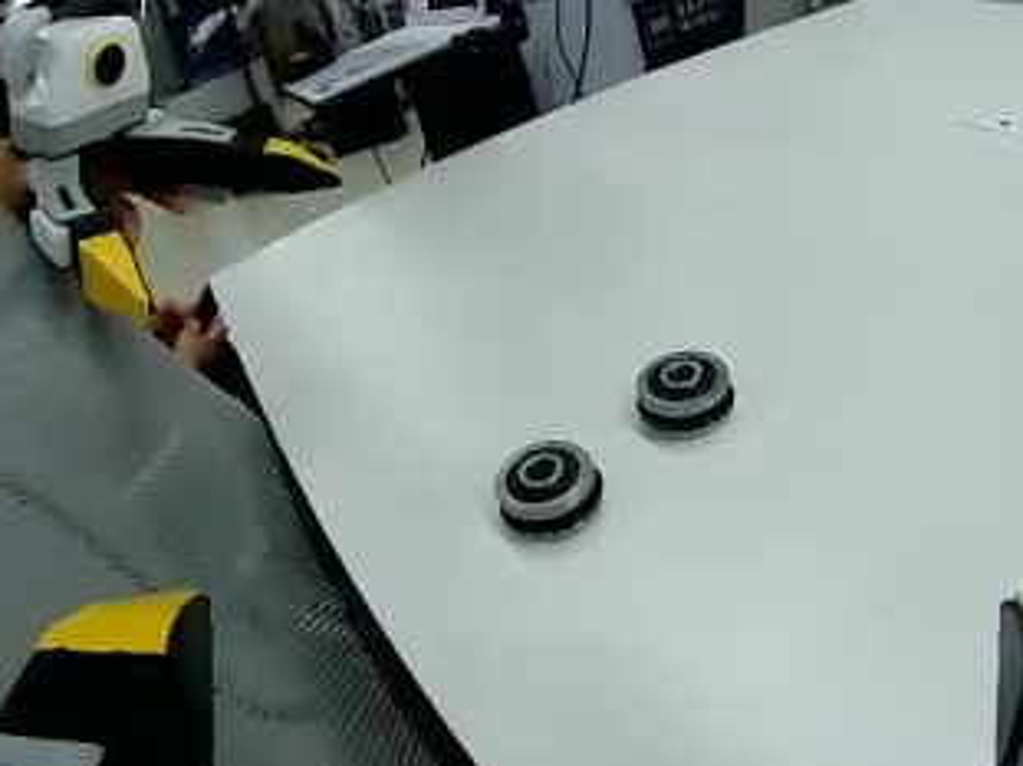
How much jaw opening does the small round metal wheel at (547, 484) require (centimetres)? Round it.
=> 4 cm.
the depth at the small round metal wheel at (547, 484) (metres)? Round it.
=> 0.27 m.
